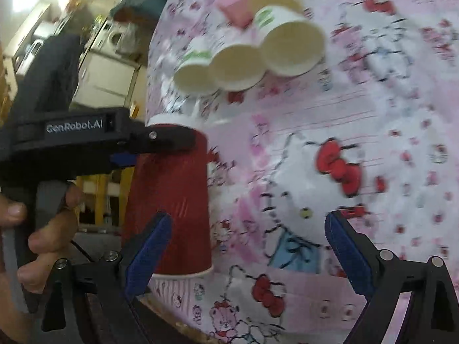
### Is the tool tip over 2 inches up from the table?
yes

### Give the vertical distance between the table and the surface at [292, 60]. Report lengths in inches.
It's 1.1 inches up.

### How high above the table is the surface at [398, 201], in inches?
Its height is 0.0 inches.

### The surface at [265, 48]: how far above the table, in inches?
It's 2.4 inches up.

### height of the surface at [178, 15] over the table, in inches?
Its height is 3.0 inches.

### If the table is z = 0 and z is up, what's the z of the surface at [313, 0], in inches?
Its height is 0.7 inches.

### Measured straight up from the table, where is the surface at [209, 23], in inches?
It's 1.5 inches up.

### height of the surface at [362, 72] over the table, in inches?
Its height is 0.0 inches.

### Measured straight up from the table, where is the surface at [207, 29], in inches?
It's 1.4 inches up.

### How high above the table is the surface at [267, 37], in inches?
Its height is 2.7 inches.

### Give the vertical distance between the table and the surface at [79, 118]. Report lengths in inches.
Its height is 6.9 inches.

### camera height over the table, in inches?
The camera is at 7.0 inches.

